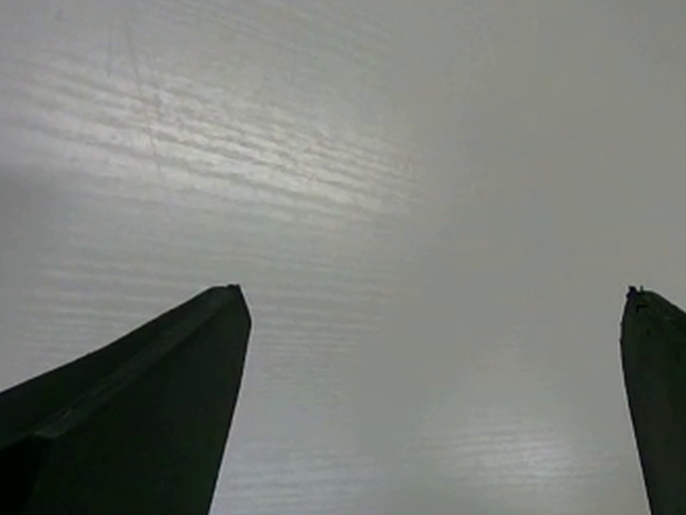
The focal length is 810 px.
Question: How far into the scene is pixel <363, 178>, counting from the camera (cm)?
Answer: 31.9 centimetres.

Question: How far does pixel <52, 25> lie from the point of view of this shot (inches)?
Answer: 9.8 inches.

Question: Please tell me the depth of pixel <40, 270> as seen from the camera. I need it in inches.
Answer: 10.3 inches.

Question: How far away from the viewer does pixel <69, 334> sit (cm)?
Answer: 26.9 centimetres.

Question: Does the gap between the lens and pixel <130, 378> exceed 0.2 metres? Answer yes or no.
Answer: No.

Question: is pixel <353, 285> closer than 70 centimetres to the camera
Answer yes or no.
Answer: Yes.

